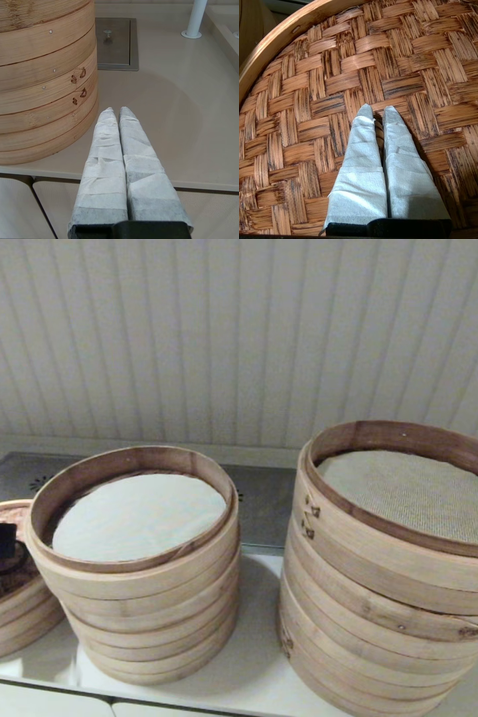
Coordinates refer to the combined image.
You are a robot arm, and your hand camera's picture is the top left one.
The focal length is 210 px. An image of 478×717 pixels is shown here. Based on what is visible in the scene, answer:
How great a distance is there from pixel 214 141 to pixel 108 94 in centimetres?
17.8

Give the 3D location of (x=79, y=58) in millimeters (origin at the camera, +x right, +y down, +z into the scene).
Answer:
(-43, -65, 225)

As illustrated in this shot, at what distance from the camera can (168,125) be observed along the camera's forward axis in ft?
1.07

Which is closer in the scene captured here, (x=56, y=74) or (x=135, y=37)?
(x=56, y=74)

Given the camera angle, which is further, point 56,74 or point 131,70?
point 131,70

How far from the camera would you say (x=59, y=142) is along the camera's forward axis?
268 mm

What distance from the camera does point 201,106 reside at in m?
0.35

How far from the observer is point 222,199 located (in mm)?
277

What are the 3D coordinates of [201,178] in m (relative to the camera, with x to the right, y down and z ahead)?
(0.099, 0.072, 0.269)

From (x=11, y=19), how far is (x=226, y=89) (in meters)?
0.35

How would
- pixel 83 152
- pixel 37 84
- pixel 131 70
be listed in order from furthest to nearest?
pixel 131 70, pixel 83 152, pixel 37 84

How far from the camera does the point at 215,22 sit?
0.51 meters

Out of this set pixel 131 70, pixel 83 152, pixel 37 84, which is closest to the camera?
pixel 37 84

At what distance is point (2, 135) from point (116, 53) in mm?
308

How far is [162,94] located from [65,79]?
19.8 cm

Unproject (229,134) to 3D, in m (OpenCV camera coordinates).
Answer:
(0.154, 0.022, 0.317)

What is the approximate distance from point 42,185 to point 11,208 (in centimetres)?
9.6

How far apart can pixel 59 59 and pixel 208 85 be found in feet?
0.92

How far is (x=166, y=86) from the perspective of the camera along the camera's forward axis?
0.39 meters

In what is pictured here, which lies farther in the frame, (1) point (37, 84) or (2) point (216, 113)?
(2) point (216, 113)

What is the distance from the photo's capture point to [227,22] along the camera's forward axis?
565mm

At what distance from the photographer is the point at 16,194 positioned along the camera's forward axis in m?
0.28

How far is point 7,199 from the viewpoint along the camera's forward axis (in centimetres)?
29.5
